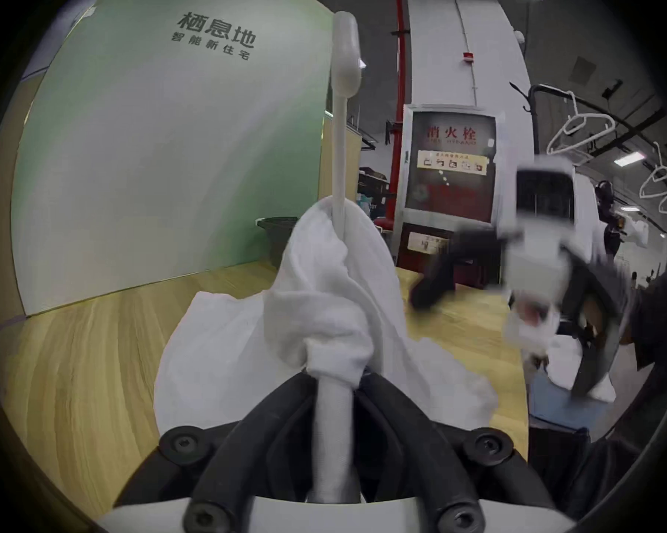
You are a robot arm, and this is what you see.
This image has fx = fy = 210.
Prompt: Between the surface at 281,103 and the surface at 352,185, which is nearer the lens?
Response: The surface at 281,103

Prompt: The surface at 237,340 and the surface at 206,392: distance?
Response: ~10.1 centimetres

Prompt: Can you estimate how far the surface at 352,185 is from the surface at 164,193?
Response: ~94.7 centimetres

